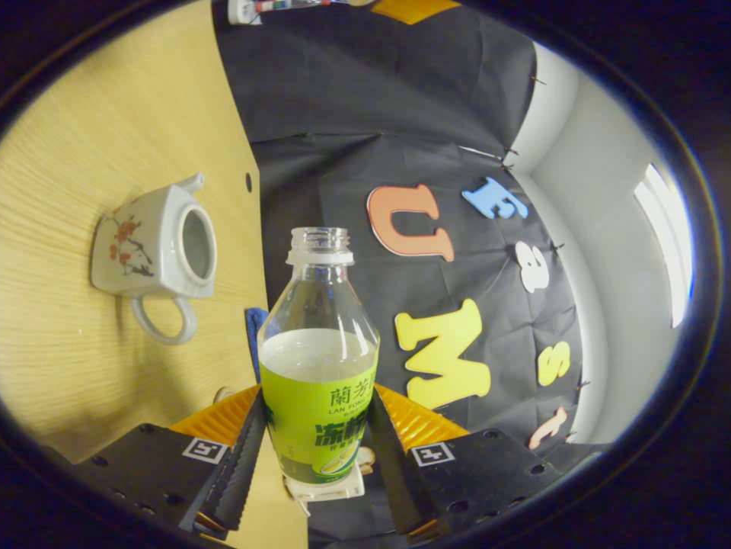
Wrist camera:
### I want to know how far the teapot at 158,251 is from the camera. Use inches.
3.3

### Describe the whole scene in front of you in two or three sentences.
Through a round, fisheye-like view, I see my two gripper jaws around a clear, uncapped bottle with a green label and cloudy liquid inside. On the light wooden surface to the left is a whitish pot decorated with red flowers, with its top open. To the right, large colourful letters are set against black fabric, with a pale wall and a bright light beyond.

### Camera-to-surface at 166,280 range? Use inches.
3.4

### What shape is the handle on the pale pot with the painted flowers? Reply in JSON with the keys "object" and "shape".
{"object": "pot handle", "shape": "curved loop"}

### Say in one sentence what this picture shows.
My gripper is holding an open plastic bottle with a green label, with a pale floral-patterned pot on a wooden surface to the left and colourful letters on a black backdrop to the right.

